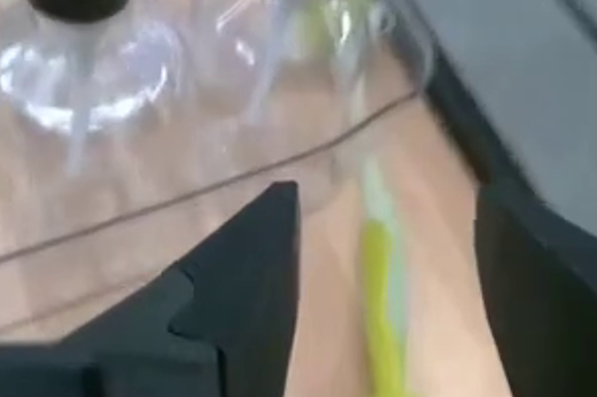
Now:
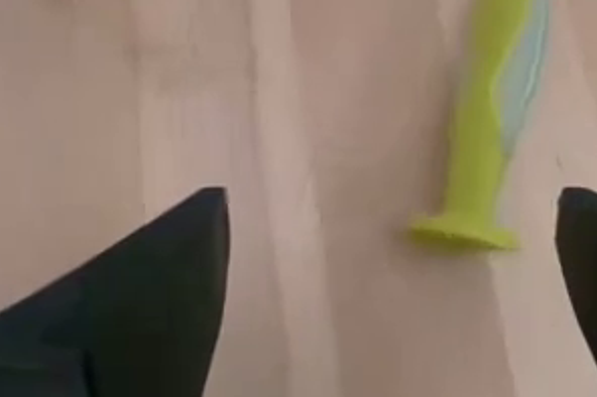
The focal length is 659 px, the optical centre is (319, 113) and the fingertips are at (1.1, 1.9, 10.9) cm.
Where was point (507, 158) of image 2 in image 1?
[404, 350]
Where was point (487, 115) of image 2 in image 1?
[384, 335]
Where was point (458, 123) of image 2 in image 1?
[371, 341]
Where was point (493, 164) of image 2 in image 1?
[396, 361]
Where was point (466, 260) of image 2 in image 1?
out of view
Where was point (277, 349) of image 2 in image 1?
out of view
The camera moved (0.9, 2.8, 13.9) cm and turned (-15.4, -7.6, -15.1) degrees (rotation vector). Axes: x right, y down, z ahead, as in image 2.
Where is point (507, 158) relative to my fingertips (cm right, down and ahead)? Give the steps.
In image 1: (404, 350)
Lens distortion: small
Without the rotation = (404, 350) rotated by (15.4, 7.6, 15.1) degrees = (446, 192)
Parallax in x = 446 - 507 = -61 px
Pixels from centre = 446 - 319 = 127 px
Depth = (focal length · move right - pixels from centre · move ahead) / parallax = (659 · 0.9 - 127 · 13.9) / (-61) = (593.1 - 1765.3) / (-61) = -1172.2 / (-61) = 19.2 cm
Right of the camera = (x - centre x) · depth / focal length = (507 - 319) · 19.2 / 659 = 5.5 cm
Down from the camera = (y - centre y) · depth / focal length = (158 - 113) · 19.2 / 659 = 1.3 cm
Offset = (right, down, depth) - fingertips = (5.5, 1.3, 19.2) - (1.1, 1.9, 10.9) = (4.4, -0.6, 8.3) cm
If I closed now, would that point be between the fingertips? no
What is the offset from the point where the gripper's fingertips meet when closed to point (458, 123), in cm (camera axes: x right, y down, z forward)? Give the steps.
In image 1: (371, 341)
Lens distortion: small
Without the rotation = (371, 341) rotated by (15.4, 7.6, 15.1) degrees = (418, 175)
Parallax in y = 175 - 123 = 52 px
Pixels from centre = 175 - 113 = 62 px
Depth = (focal length · move down - pixels from centre · move ahead) / parallax = (659 · 2.8 - 62 · 13.9) / 52 = (1845.2 - 861.8) / 52 = 983.4 / 52 = 18.9 cm
Right of the camera = (x - centre x) · depth / focal length = (458 - 319) · 18.9 / 659 = 4.0 cm
Down from the camera = (y - centre y) · depth / focal length = (123 - 113) · 18.9 / 659 = 0.3 cm
Offset = (right, down, depth) - fingertips = (4.0, 0.3, 18.9) - (1.1, 1.9, 10.9) = (2.9, -1.6, 8.0) cm
If I closed now, would that point be between the fingertips? no
